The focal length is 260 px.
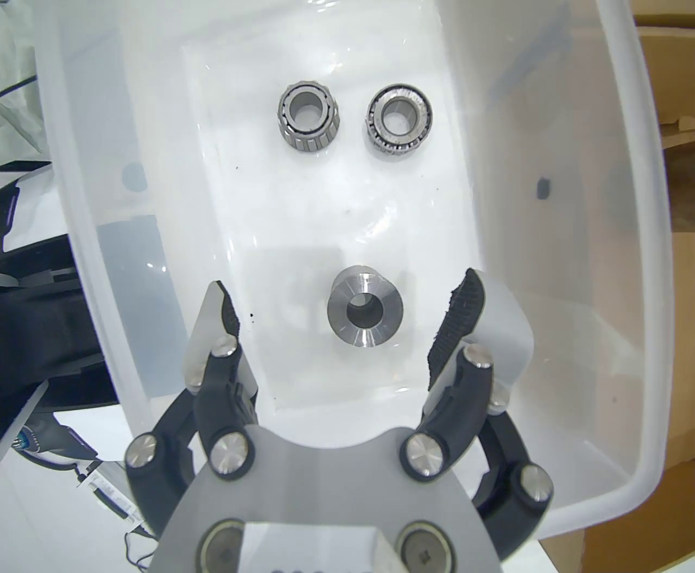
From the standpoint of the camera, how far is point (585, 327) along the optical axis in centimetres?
10.8

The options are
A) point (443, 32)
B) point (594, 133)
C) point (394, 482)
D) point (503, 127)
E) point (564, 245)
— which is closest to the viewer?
point (394, 482)

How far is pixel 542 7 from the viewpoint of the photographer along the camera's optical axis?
0.089 meters

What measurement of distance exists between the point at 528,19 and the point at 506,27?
0.047ft

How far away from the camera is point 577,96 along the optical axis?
0.088 meters

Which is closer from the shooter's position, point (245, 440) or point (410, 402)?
point (245, 440)

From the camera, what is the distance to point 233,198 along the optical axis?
0.172m

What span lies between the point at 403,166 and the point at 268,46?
11.6cm

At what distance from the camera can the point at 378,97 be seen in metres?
0.149

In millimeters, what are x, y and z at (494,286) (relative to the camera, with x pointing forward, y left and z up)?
(91, -55, -5)

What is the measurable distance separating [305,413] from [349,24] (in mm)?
265

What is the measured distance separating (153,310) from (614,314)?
0.258m

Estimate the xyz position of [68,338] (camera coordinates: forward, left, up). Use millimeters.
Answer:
(436, 492, -119)

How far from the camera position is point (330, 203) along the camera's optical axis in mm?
171

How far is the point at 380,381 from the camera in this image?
0.184 metres

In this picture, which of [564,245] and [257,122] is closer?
[564,245]

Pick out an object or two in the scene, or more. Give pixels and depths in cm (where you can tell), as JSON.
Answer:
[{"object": "clear plastic bin", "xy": [624, 179]}, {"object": "steel bushing", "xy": [366, 313], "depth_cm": 13.3}]

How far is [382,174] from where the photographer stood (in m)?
0.167
